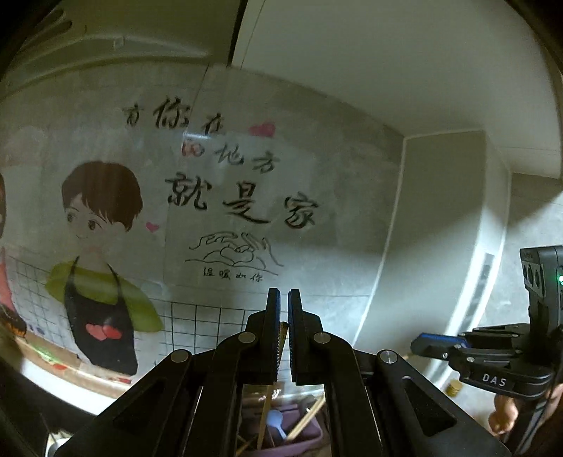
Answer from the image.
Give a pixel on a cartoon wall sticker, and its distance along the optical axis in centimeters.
x=102, y=225, 24 cm

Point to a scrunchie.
not in frame

